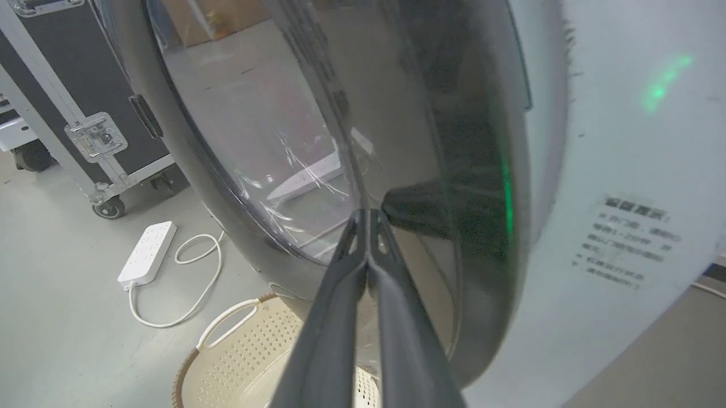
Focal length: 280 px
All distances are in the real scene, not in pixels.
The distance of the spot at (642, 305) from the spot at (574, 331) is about 0.046 meters.
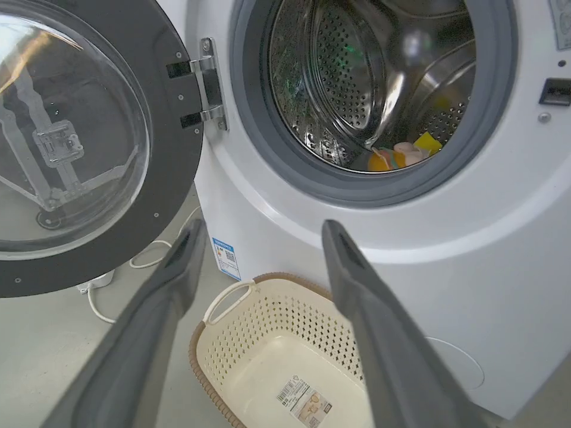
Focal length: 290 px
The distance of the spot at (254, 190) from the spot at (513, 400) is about 0.491 meters.
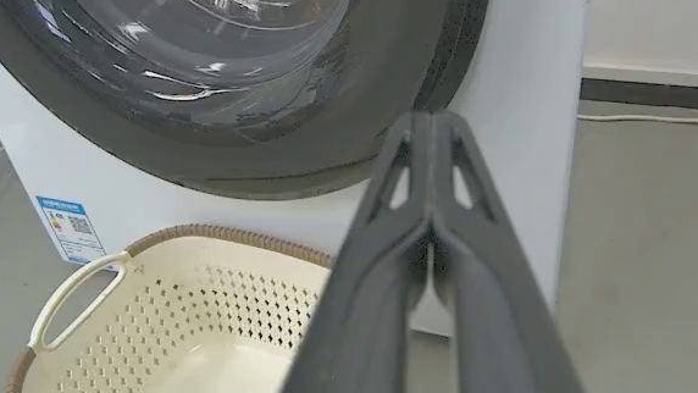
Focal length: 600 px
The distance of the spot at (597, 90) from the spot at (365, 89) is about 0.690 meters.
